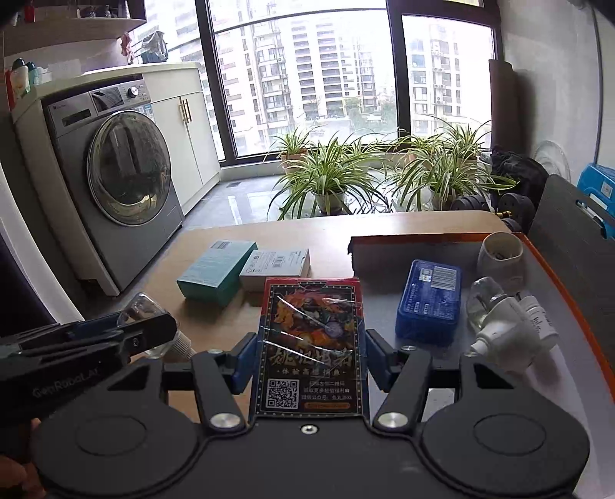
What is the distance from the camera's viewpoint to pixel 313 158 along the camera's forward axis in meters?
1.260

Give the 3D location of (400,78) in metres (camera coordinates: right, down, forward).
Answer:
(0.546, -1.171, 1.400)

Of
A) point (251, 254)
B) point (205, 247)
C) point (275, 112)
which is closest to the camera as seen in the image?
point (251, 254)

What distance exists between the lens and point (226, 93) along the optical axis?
159.6 cm

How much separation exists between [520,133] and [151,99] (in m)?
1.977

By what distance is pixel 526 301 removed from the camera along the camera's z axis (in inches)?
8.98

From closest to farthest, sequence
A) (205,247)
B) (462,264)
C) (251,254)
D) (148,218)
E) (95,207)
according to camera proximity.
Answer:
(462,264) < (251,254) < (205,247) < (95,207) < (148,218)

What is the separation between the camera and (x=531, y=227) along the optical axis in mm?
714

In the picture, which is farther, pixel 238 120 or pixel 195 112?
pixel 238 120

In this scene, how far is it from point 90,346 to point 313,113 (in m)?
1.857

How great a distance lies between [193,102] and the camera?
1.413 metres

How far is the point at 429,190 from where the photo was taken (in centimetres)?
106.8

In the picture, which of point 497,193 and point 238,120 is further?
point 238,120

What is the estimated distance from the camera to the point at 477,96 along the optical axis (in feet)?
4.472

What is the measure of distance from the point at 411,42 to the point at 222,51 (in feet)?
3.925

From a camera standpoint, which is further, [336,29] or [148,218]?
[336,29]

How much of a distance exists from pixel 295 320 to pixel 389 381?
5.8cm

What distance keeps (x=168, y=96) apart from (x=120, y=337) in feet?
5.085

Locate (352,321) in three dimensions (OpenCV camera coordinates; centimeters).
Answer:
(2.0, 2.5, 13.7)

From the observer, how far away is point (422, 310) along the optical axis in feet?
0.780

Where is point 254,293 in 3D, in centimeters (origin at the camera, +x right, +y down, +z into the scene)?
(-6.8, 2.8, 34.2)

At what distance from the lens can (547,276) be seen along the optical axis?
23.3 cm

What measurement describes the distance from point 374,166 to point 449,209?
680 millimetres
